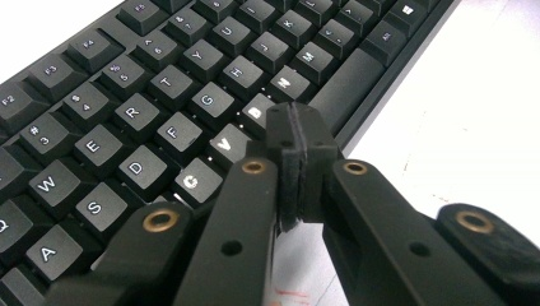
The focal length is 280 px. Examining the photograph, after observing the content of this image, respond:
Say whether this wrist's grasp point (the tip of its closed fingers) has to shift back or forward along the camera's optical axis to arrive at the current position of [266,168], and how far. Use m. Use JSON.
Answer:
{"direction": "back", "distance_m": 0.030}

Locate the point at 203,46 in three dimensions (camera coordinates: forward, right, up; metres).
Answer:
(0.123, -0.030, 0.047)

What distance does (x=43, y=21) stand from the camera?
15.0 cm

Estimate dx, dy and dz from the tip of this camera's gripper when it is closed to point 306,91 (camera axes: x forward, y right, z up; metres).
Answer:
(0.013, 0.011, 0.022)

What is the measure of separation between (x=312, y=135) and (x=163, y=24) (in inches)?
3.65

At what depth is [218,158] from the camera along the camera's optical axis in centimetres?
10.7

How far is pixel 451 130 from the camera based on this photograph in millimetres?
139

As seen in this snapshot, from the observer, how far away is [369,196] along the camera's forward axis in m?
0.066

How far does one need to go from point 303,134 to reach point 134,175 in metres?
0.063

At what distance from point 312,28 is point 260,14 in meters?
0.026

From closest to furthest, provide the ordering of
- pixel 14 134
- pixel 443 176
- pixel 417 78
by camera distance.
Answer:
pixel 14 134
pixel 443 176
pixel 417 78

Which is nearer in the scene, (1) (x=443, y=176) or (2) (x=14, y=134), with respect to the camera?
(2) (x=14, y=134)

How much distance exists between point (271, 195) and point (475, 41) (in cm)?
17.2

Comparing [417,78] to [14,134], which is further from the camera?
[417,78]

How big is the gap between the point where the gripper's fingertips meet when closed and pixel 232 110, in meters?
0.025

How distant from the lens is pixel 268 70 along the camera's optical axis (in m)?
0.125

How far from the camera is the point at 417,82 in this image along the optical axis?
149mm

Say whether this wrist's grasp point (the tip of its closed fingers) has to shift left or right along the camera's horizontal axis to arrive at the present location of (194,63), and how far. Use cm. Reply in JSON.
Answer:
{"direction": "left", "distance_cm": 3.8}

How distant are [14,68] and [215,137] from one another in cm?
11.6

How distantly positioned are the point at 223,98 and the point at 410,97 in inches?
3.88

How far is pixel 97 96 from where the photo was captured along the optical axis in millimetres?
111

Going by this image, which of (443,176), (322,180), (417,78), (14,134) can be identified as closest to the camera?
(322,180)

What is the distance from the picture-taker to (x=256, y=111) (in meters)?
0.113

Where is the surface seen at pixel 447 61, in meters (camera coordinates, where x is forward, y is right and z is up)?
(0.156, 0.101, 0.052)

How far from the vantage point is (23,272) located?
8.9 cm

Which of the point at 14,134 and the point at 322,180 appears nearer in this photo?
the point at 322,180

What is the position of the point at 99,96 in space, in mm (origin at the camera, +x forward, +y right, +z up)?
(111, -69, 23)
